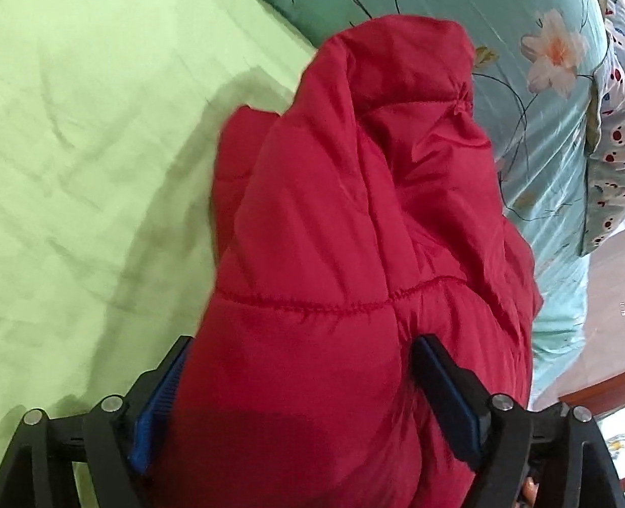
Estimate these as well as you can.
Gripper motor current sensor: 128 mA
**Depth reading at the light green sheet seen at (59, 137)? Answer in inches.**
Its depth is about 3.5 inches.

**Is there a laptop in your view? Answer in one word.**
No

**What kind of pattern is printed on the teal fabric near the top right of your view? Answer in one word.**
Floral

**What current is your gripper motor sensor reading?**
128 mA

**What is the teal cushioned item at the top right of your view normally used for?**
It is a pillow, normally used to rest the head on while lying down.

